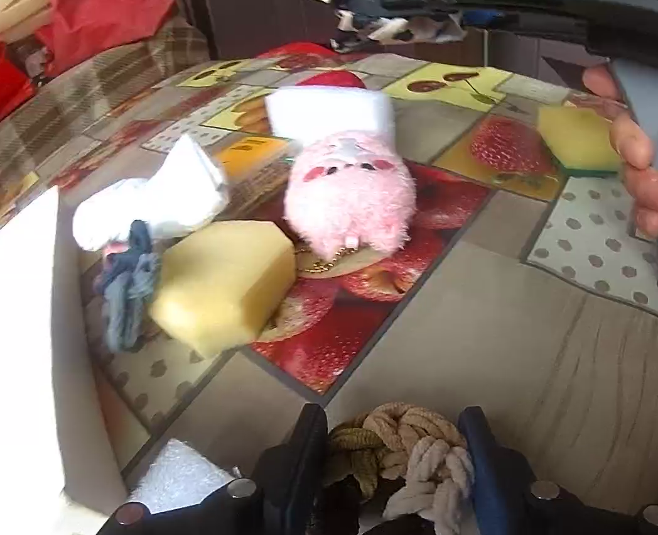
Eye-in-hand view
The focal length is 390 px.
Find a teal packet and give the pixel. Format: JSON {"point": null}
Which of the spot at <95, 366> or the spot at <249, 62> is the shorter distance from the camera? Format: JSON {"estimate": "spot at <95, 366>"}
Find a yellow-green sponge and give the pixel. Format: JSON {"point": [578, 138]}
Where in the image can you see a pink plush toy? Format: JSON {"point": [351, 192]}
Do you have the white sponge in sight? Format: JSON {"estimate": true}
